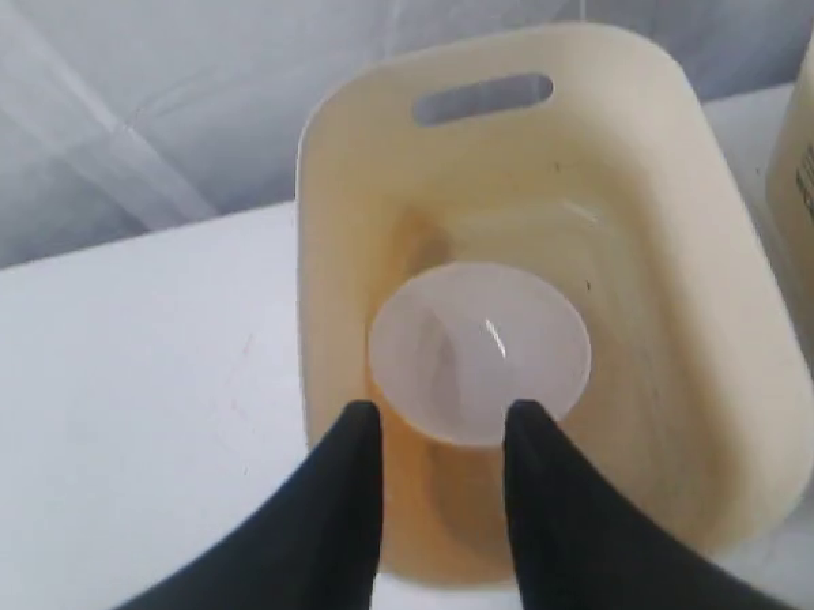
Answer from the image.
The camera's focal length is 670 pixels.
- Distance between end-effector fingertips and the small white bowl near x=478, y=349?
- Around 0.282 m.
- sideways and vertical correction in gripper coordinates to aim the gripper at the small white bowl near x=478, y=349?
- 0.025 m to the right, 0.112 m down.
